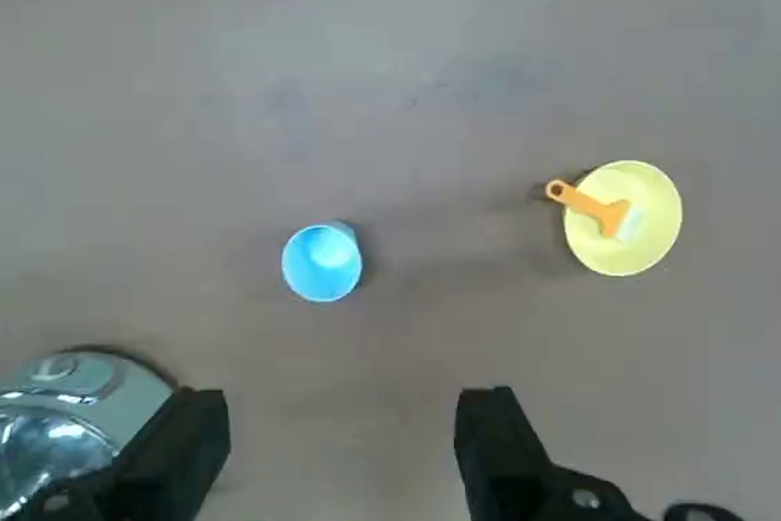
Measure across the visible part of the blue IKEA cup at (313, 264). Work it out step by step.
True size ~ 8.6 cm
Opposite edges: (284, 273), (360, 252)
Size in pixels = sqrt((360 - 284)**2 + (273 - 252)**2) = 79 px
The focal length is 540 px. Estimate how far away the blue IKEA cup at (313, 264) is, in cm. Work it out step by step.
Distance from the camera = focal length * true size / size in pixels = 540 * 8.6 / 79 = 58.8 cm
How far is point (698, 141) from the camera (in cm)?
56.4
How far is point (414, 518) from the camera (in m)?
0.666
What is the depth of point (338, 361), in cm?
62.3
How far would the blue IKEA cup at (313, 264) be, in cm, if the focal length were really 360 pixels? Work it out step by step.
Distance from the camera = focal length * true size / size in pixels = 360 * 8.6 / 79 = 39.2 cm
